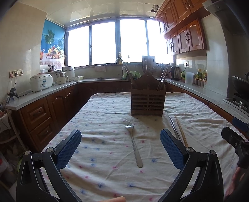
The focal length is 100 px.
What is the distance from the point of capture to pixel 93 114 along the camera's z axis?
17.02 inches

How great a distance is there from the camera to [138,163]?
0.183 meters

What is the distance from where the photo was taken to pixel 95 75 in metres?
1.918

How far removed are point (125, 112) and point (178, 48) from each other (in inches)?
59.90

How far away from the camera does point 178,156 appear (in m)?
0.060

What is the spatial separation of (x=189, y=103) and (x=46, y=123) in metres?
1.262

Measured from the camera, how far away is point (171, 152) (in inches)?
2.94

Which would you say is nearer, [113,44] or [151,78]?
[151,78]

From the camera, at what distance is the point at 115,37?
1.814 metres

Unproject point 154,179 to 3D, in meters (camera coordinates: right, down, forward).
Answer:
(0.070, 0.155, 0.134)

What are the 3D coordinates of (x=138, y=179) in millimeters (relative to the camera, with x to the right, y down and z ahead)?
(38, 153, 141)

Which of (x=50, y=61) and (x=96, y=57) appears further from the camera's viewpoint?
(x=96, y=57)

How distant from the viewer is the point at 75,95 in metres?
1.412

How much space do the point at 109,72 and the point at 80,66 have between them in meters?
0.767

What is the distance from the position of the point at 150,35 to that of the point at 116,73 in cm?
124.7

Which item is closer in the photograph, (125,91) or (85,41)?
(125,91)

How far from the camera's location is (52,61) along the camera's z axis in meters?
1.487
